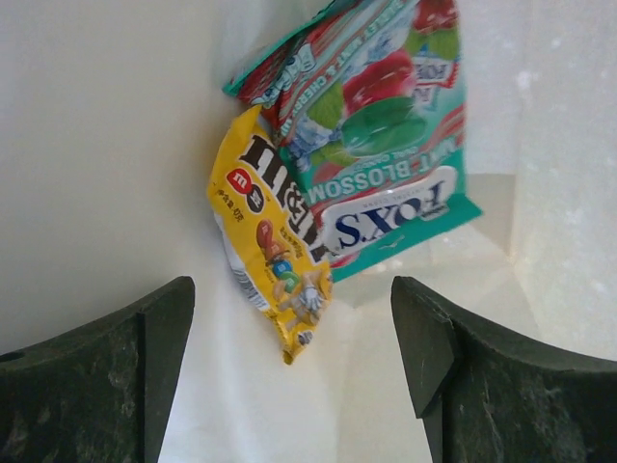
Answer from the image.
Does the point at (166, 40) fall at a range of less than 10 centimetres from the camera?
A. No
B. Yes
A.

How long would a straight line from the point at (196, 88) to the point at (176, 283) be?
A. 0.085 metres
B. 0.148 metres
A.

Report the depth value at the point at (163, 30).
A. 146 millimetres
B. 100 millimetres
A.

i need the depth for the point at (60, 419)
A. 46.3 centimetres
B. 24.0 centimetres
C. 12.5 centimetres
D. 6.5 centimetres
D.

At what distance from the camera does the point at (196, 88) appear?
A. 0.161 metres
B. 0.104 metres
A.

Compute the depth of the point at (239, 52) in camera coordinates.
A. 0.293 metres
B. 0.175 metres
B.

